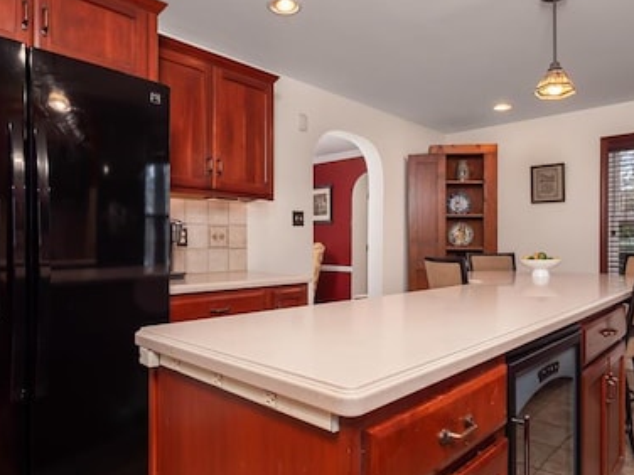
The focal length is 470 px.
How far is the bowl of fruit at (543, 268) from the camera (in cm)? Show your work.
Edges: (521, 259), (550, 277)
True size ≈ 18.0 cm
Size in pixels = √((550 − 521)² + (277 − 259)²) = 34 px
Depth = focal length × true size ÷ size in pixels = 470 × 18.0 ÷ 34 = 248.8 cm
